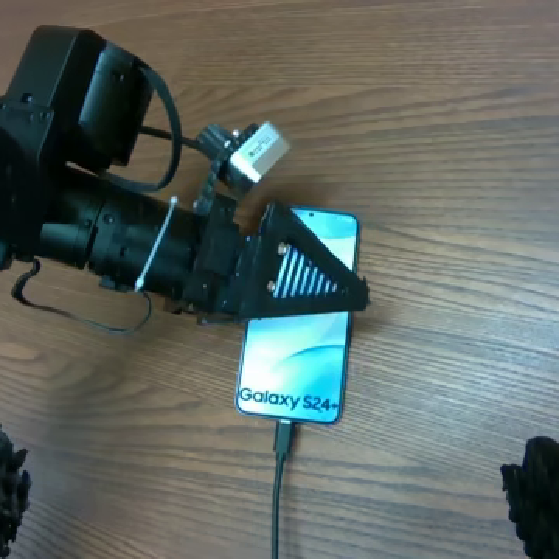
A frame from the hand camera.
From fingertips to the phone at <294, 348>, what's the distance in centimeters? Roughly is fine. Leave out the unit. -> 28
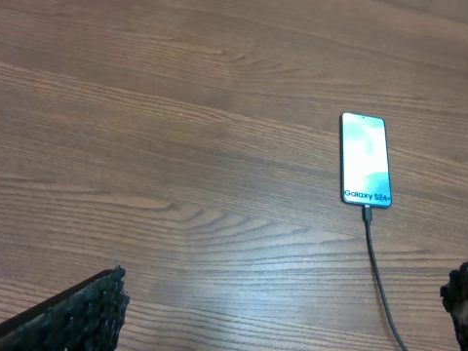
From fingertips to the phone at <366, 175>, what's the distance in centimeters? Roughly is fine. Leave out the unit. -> 41
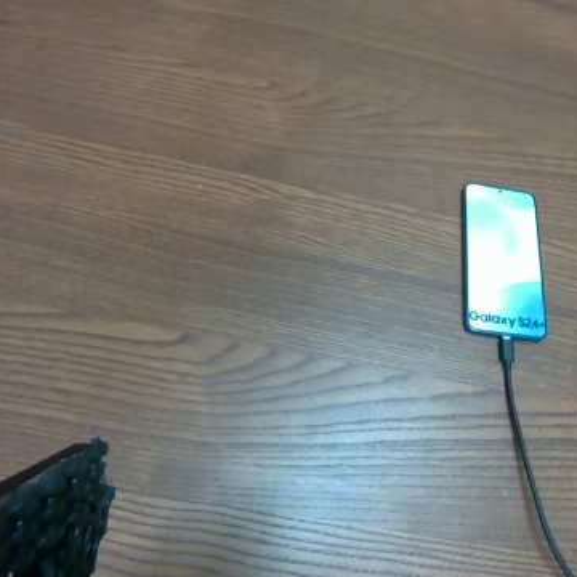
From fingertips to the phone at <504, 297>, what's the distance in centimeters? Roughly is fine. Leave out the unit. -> 40
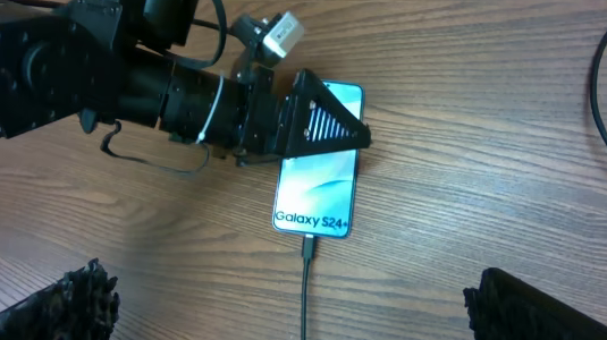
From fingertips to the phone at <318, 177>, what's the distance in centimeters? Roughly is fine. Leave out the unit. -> 28
